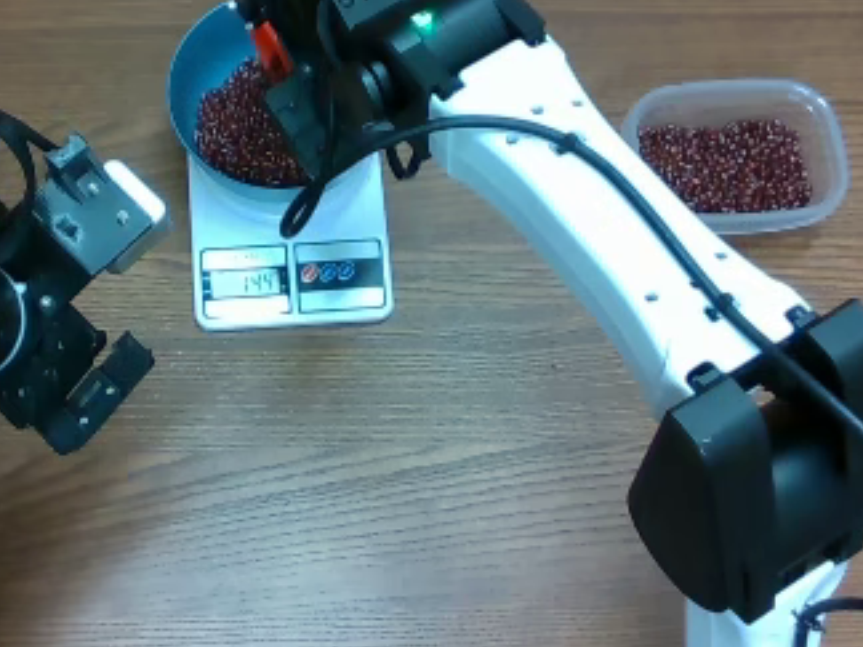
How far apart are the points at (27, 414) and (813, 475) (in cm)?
35.1
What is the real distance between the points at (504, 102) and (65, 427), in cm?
26.3
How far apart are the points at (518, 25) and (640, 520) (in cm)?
23.0
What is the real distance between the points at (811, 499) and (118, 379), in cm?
31.5
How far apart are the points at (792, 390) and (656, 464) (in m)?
0.084
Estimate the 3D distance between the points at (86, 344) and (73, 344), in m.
0.007
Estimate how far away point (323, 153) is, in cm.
74.0
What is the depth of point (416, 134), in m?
0.586
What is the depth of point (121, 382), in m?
0.600
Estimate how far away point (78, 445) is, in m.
0.601
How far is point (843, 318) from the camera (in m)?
0.468
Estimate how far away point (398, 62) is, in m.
0.561
